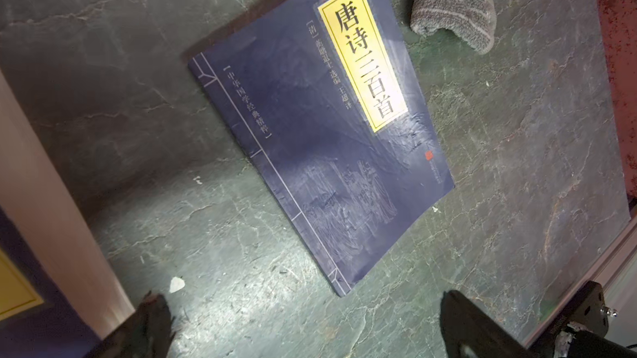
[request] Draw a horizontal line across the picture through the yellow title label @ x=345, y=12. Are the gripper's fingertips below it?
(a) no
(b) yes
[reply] b
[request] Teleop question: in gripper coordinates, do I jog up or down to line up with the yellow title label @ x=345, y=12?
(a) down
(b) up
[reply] b
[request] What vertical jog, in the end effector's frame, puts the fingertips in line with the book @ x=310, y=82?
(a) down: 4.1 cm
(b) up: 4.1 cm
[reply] b
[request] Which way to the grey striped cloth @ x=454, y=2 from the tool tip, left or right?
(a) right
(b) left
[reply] a
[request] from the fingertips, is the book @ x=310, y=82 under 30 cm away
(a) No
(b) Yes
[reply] b
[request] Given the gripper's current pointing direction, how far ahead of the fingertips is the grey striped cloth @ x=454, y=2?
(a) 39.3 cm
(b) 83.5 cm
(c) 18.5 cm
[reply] c
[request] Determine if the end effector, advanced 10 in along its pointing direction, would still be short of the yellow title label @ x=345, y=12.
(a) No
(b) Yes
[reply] a
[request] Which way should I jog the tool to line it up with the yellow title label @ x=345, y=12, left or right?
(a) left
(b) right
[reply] b
